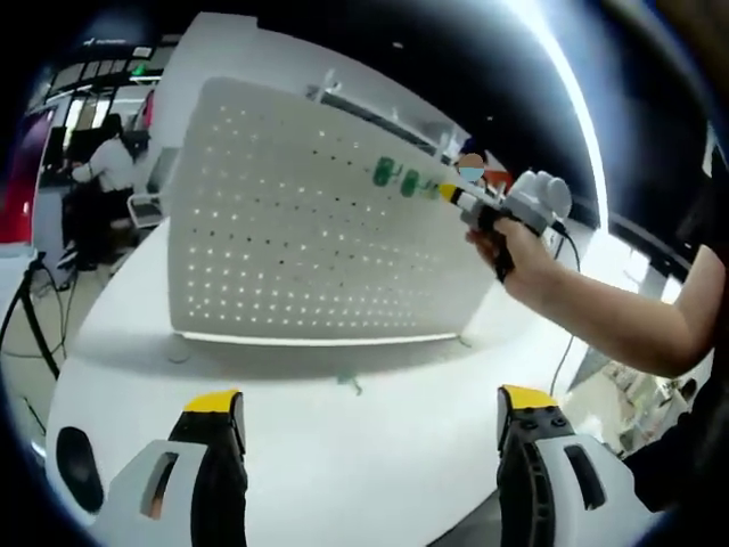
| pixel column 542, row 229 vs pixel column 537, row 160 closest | pixel column 542, row 229 |
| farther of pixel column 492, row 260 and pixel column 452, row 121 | pixel column 452, row 121 |
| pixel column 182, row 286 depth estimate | 26.6 cm |
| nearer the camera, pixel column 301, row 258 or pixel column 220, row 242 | pixel column 220, row 242 |
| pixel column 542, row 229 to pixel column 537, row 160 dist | 436.9 cm |
